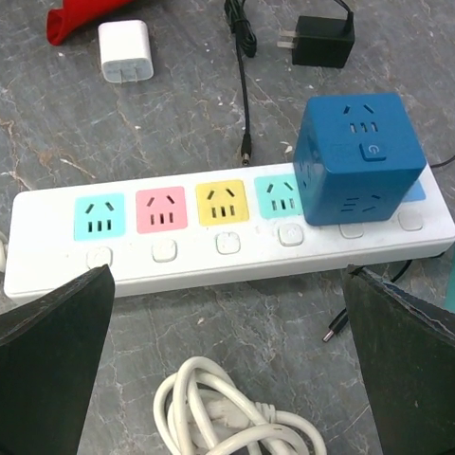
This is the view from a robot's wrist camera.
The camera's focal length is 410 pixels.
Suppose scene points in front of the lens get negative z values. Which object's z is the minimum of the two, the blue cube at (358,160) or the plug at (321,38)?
the plug
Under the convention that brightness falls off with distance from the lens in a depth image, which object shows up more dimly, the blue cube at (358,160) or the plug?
the plug
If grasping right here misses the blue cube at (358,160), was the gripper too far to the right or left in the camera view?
left
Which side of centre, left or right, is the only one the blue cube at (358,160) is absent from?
left
